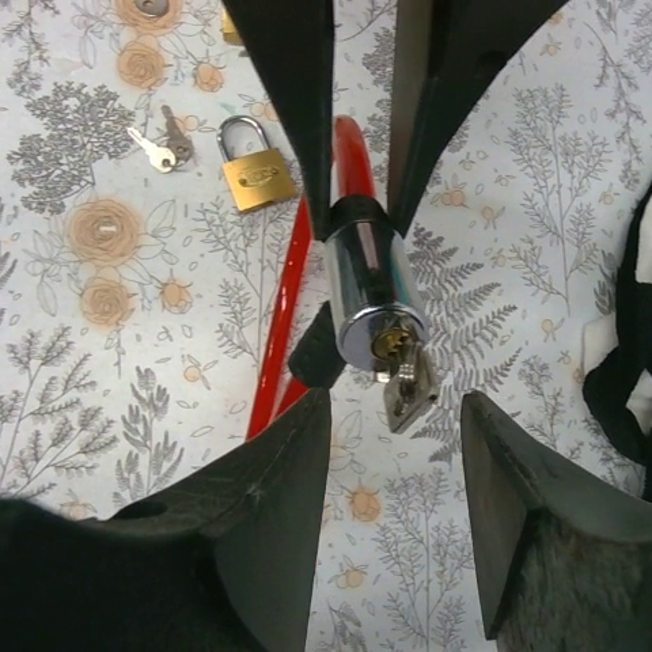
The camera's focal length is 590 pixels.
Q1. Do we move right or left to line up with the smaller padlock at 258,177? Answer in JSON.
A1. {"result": "left"}

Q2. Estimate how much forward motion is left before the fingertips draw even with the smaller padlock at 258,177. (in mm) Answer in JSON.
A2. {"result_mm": 220}

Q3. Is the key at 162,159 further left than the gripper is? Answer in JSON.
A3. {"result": true}

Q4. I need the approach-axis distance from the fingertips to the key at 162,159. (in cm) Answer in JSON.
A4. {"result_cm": 22.5}

